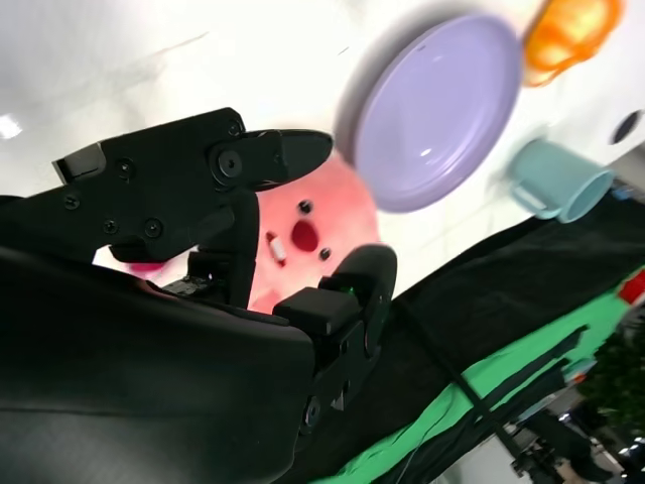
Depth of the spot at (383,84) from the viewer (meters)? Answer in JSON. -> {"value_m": 0.324}
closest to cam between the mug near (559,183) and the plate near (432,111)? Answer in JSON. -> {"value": "plate"}
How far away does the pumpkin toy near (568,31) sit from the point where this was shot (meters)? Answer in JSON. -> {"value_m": 0.362}
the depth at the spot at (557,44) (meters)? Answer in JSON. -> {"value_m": 0.368}
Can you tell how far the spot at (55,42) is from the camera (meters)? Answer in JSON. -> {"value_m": 0.214}
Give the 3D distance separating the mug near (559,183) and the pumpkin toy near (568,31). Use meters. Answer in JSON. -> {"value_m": 0.176}
